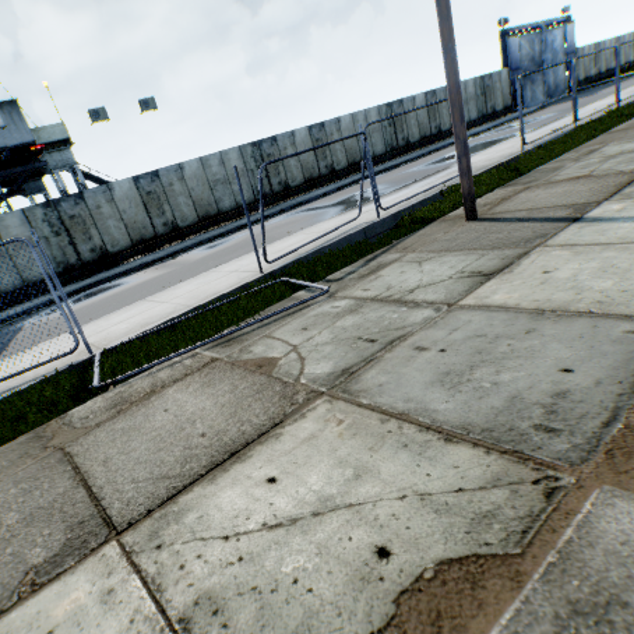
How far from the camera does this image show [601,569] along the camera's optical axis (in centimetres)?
195

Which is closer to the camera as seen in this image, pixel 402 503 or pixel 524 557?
pixel 524 557

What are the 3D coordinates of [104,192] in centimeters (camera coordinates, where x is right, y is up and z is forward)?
(-954, 552, 1959)

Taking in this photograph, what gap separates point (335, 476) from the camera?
290cm

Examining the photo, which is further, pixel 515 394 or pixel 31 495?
pixel 31 495

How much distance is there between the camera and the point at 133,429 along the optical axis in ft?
14.0

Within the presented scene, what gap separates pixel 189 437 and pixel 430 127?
3433 cm

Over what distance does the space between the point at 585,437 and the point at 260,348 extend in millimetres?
3565

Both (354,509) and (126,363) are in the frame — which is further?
(126,363)

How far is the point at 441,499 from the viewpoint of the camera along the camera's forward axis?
251 centimetres

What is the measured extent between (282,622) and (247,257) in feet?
34.3

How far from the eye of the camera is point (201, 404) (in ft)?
14.5

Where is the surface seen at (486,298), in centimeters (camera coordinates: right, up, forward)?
(180, 18, 505)

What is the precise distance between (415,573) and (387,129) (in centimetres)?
3200

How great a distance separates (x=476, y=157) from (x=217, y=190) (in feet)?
40.3

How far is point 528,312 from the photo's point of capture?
14.6 ft

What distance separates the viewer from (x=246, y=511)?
109 inches

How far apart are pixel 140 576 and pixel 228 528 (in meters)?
0.58

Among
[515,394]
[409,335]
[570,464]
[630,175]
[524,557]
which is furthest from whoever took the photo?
[630,175]

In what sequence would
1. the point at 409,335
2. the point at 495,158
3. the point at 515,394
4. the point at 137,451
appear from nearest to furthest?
the point at 515,394
the point at 137,451
the point at 409,335
the point at 495,158

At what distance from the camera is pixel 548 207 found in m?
7.97

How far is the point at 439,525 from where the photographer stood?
2.35 m

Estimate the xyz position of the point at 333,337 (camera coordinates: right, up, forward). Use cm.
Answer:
(16, -25, 516)
